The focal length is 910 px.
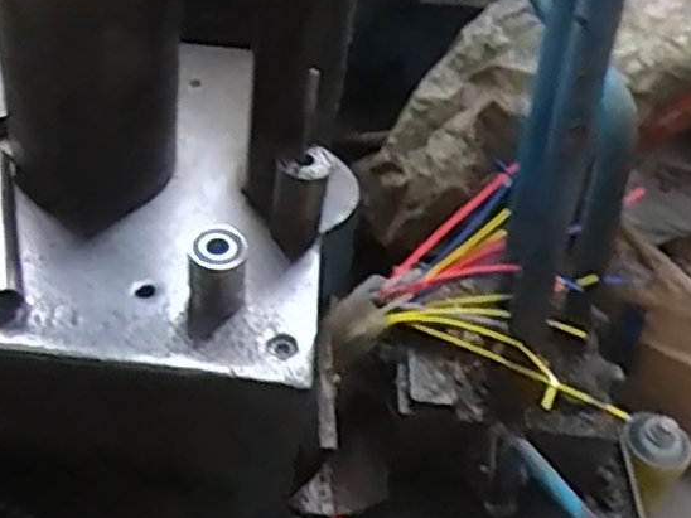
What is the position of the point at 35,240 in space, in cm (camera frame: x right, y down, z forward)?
(-22.4, -1.4, 63.2)

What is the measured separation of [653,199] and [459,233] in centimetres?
46.0

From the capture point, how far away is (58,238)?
0.640m

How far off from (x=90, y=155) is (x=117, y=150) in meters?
0.021

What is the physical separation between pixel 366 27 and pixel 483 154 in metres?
0.240

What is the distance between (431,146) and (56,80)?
0.355 m

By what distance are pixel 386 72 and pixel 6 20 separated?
1.773 feet

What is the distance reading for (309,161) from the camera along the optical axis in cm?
63.0

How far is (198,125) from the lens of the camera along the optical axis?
2.456 feet

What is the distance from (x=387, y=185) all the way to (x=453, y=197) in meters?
0.061

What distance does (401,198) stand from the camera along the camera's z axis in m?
0.830

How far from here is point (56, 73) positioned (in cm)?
58.9

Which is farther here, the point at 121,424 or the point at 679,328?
the point at 679,328

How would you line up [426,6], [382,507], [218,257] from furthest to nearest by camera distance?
1. [426,6]
2. [382,507]
3. [218,257]

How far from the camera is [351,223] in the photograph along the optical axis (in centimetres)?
71.8

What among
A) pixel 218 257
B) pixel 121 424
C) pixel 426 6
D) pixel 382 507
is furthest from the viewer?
pixel 426 6

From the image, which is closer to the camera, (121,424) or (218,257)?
(218,257)

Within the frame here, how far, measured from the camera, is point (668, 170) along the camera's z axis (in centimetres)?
113.4

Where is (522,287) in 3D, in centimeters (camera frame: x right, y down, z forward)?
(11.9, 1.8, 65.9)

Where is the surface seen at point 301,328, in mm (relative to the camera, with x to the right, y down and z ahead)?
(-32, 46, 620)

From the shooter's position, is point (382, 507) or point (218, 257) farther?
point (382, 507)

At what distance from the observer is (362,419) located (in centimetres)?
77.1

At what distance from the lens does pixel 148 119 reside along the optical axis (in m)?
0.649
